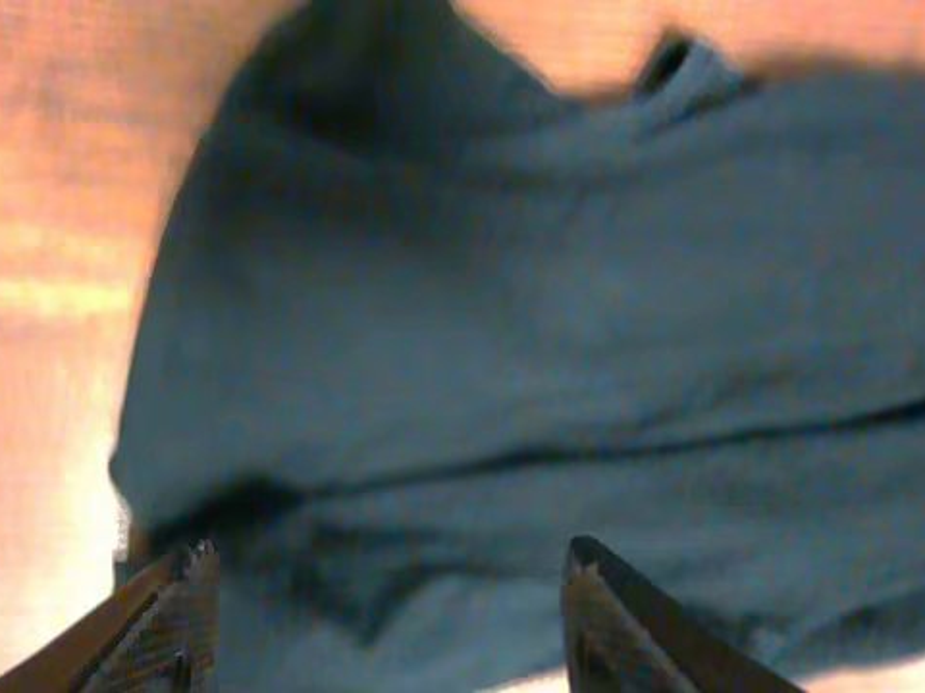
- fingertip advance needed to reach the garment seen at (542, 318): 12.4 cm.
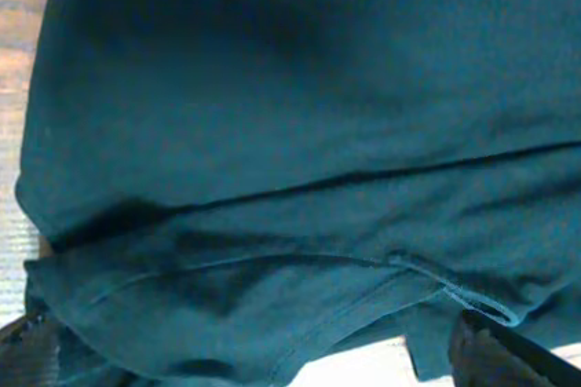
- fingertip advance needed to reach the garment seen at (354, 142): 11.1 cm.
